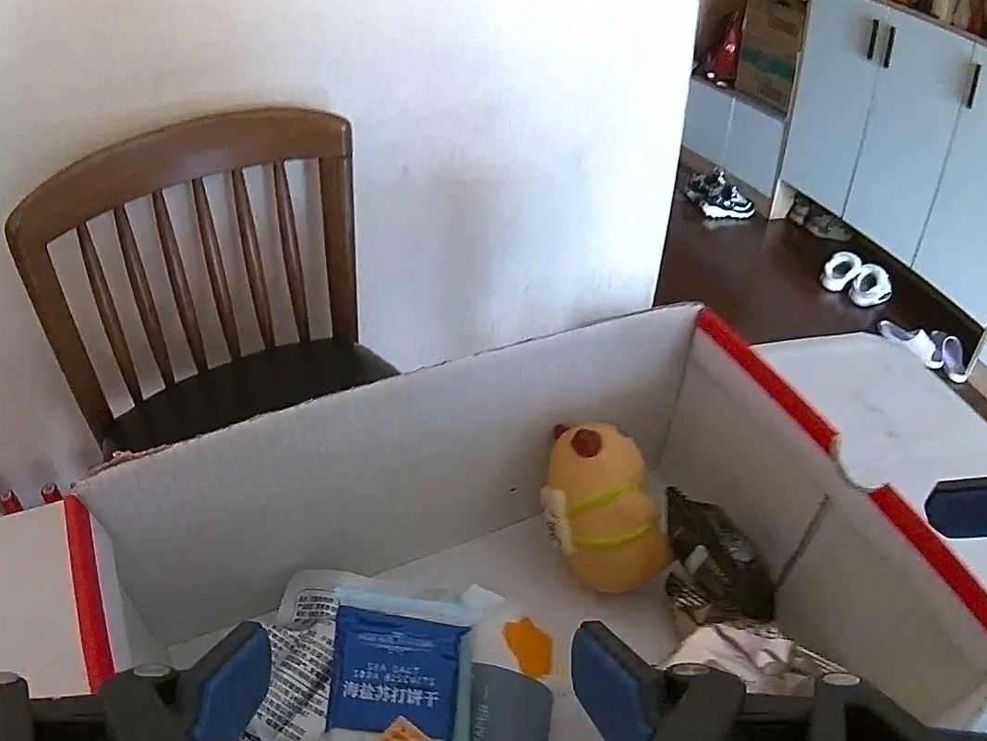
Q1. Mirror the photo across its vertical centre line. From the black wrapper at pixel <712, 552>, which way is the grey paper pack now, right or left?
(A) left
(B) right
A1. (B)

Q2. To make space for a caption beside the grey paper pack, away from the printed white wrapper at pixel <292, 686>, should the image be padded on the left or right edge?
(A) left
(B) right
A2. (B)

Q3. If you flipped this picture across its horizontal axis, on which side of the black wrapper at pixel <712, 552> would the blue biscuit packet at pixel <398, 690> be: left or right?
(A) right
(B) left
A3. (B)

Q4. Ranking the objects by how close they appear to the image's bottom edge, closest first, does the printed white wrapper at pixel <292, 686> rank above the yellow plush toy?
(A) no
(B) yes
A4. (B)

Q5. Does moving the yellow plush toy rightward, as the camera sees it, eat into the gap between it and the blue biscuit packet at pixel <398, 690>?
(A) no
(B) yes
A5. (A)

